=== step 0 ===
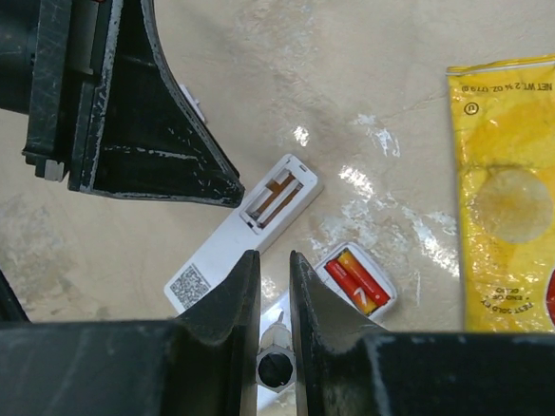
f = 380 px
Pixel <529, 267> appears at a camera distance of 8 in.
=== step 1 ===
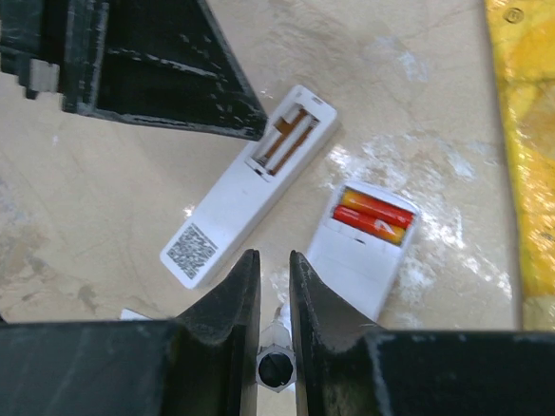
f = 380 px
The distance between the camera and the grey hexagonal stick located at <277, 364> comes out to 4 in.
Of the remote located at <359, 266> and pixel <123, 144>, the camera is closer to the remote located at <359, 266>.
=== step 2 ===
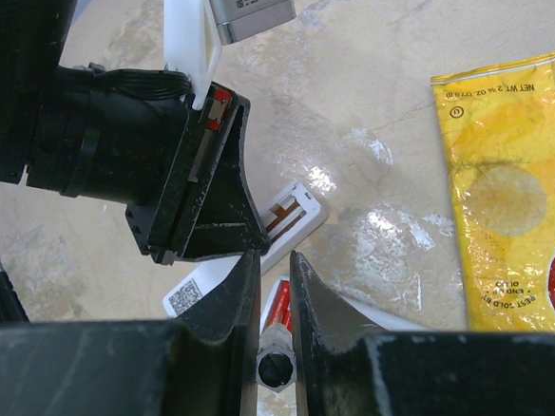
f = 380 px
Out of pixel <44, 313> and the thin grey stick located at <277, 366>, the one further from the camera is pixel <44, 313>.
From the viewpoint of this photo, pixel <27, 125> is 6 in away.
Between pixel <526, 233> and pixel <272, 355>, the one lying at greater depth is pixel <526, 233>.
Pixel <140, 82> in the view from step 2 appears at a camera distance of 7 in.
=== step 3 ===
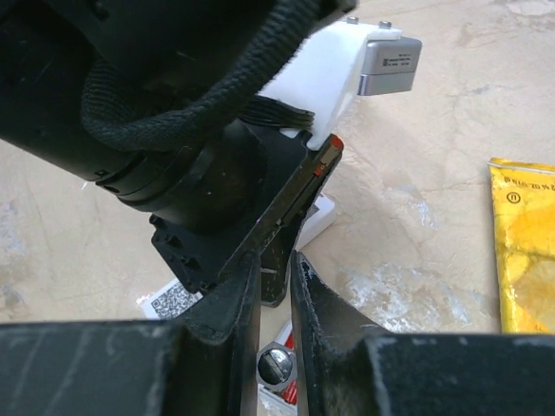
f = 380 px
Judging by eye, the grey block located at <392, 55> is 6 in from the camera.
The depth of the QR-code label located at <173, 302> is 10 in.
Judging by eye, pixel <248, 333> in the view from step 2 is 3 in from the camera.
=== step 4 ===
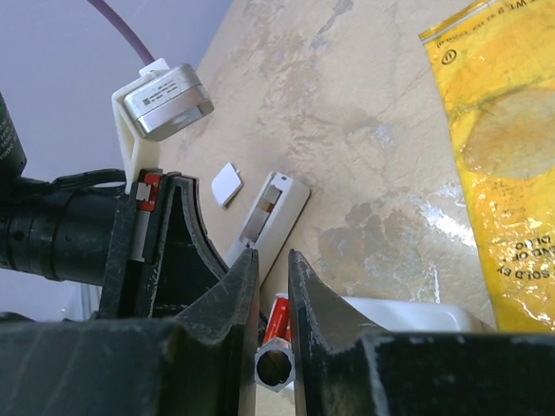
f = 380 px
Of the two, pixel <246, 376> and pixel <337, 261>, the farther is pixel <337, 261>.
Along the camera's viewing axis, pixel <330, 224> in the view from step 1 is 9 in out.
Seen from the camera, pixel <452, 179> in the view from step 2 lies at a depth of 10 in.
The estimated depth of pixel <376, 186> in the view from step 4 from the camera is 9 in.
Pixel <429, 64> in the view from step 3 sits 14 in from the camera.
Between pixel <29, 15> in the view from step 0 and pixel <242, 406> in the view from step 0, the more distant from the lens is pixel <29, 15> in the view from step 0.
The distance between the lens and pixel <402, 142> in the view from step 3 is 12 in.
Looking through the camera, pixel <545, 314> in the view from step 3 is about 9 in away.
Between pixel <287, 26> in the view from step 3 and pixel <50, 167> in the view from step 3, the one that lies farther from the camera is pixel <50, 167> in the view from step 3.
